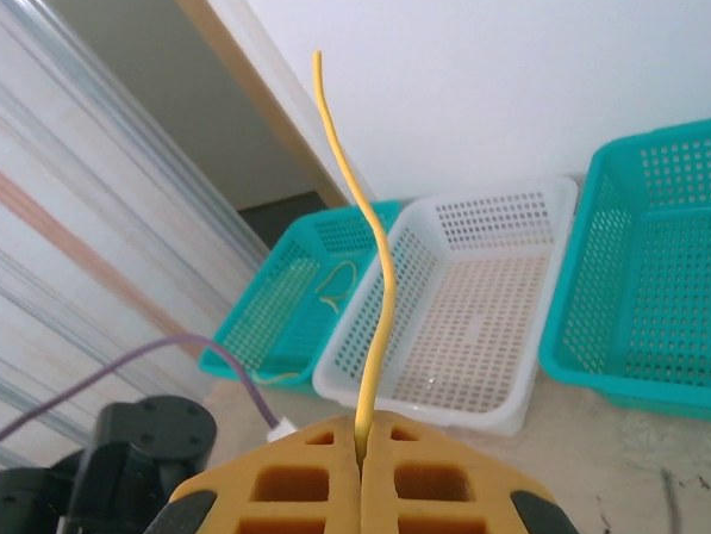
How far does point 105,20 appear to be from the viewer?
8.994 feet

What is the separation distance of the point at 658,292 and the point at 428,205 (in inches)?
12.97

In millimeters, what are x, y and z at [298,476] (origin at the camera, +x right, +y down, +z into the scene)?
(-9, 33, 73)

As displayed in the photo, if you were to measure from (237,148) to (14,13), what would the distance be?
2.43 m

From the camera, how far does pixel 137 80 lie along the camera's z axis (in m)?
3.00

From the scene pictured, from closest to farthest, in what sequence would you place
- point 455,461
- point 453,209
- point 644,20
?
point 455,461
point 644,20
point 453,209

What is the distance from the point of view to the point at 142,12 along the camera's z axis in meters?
2.60

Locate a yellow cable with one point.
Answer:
[388, 286]

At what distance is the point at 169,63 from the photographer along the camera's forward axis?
2.80 m

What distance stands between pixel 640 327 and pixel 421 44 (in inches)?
17.63

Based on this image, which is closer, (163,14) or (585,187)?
(585,187)

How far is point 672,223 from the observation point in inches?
22.59

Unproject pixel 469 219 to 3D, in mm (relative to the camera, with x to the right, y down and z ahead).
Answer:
(171, -70, 700)

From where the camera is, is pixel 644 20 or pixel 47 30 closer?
pixel 644 20

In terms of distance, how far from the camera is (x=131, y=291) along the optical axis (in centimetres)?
84.7

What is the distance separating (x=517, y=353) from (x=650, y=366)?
0.461 ft

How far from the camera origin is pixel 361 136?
2.650 feet

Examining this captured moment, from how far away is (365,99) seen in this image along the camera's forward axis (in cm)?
74.6
